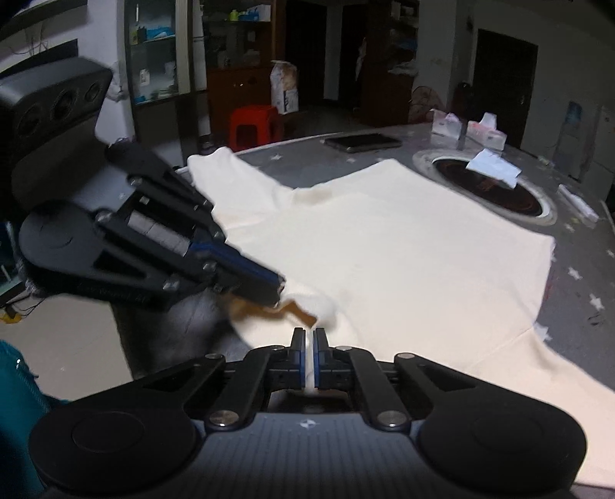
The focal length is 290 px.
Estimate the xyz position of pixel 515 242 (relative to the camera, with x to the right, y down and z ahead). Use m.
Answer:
(0.249, -0.028, 0.275)

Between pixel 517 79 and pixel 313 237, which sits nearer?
pixel 313 237

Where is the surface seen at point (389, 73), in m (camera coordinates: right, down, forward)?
(1.120, -2.608, 3.117)

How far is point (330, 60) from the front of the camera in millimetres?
3945

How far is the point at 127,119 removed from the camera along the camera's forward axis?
137.0 centimetres

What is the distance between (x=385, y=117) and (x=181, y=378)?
13.633 feet

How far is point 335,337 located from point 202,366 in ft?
0.345

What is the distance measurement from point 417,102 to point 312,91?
1822 mm

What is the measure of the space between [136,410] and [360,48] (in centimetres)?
438.5

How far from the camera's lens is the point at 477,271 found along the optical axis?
9.18 inches

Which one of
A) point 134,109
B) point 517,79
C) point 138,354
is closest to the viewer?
point 138,354

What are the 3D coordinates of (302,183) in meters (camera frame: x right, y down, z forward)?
(-0.006, -0.110, 0.371)

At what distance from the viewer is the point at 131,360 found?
16.3 centimetres

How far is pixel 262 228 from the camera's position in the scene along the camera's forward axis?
0.277 meters

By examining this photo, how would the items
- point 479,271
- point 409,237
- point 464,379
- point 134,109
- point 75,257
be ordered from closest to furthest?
point 464,379 → point 75,257 → point 479,271 → point 409,237 → point 134,109

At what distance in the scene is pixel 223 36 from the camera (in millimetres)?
1684

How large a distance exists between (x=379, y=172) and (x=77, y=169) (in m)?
0.366

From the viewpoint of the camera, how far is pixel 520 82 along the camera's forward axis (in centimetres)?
276.2

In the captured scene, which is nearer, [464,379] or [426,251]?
[464,379]

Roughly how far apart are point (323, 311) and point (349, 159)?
356mm

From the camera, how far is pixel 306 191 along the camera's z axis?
0.309m

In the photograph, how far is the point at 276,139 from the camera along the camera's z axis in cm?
201.1

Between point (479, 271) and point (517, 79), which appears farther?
point (517, 79)
